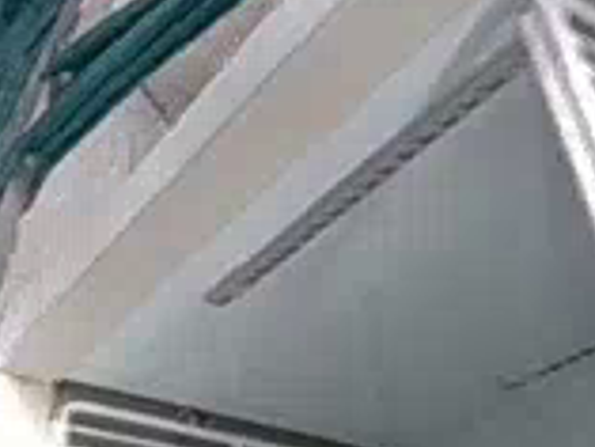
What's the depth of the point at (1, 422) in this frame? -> 0.597 m.
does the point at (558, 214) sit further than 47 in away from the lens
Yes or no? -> No.
